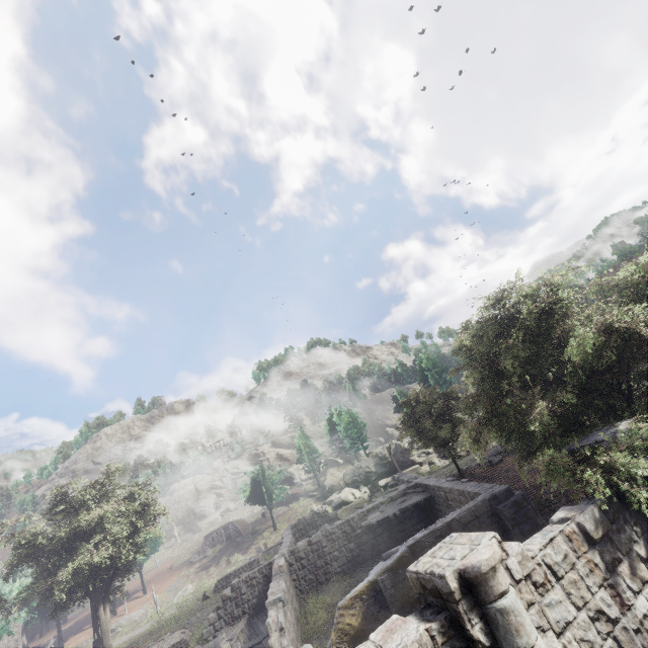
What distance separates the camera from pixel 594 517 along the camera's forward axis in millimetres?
6281

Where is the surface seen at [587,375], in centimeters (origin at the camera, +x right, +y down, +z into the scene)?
(782, 152, 960)

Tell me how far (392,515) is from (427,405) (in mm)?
10196

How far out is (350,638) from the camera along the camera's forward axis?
32.5ft

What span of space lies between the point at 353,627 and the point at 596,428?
362 inches

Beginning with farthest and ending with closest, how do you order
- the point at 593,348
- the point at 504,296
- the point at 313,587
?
the point at 313,587
the point at 504,296
the point at 593,348

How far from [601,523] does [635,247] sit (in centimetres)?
6687

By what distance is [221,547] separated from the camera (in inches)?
1892

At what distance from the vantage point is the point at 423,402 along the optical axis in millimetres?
26188

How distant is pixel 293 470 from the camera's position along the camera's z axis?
73375 millimetres

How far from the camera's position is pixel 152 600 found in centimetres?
4181

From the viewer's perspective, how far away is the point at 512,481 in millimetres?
21234

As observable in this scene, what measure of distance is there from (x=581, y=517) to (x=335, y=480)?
4955 centimetres

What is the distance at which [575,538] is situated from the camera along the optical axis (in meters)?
6.09

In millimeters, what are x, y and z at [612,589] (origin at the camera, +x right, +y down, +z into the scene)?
(5129, 4733, 5770)

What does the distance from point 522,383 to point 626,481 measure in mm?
6254

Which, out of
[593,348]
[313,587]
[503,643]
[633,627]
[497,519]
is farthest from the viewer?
[313,587]

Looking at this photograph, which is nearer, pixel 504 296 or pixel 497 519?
pixel 504 296

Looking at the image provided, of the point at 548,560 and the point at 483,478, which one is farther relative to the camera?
the point at 483,478

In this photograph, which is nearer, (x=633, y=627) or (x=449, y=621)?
(x=449, y=621)

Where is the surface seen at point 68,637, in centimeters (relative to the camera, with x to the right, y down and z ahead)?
(-3297, 4041, 4178)

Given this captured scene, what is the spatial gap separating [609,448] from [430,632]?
18.0 feet

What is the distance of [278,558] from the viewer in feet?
59.6
